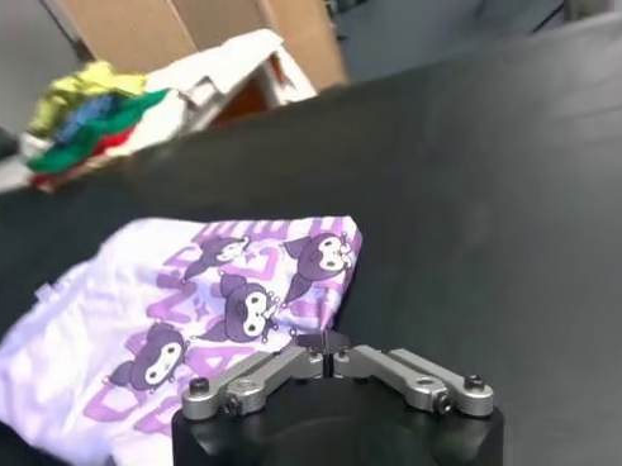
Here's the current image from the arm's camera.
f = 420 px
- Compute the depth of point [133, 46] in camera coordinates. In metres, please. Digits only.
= 2.166
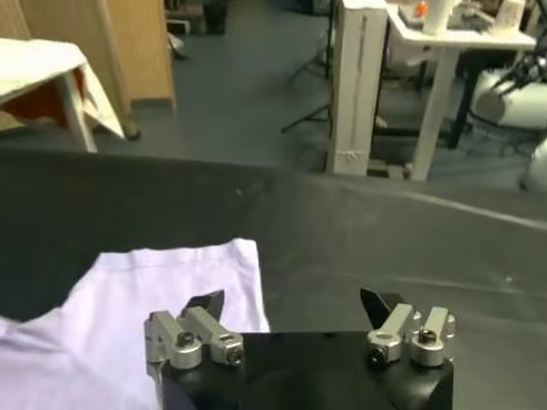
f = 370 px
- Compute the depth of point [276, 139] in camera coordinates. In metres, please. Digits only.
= 2.314
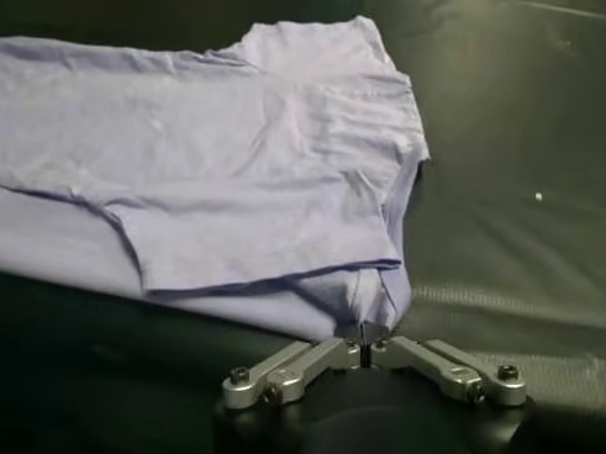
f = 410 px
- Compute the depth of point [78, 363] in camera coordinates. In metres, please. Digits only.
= 0.246
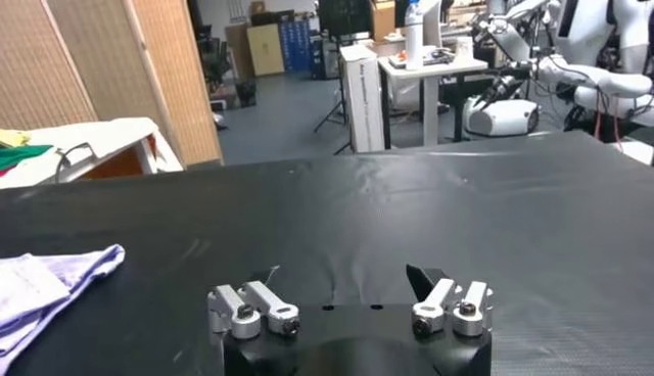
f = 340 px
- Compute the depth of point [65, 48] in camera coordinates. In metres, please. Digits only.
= 2.030
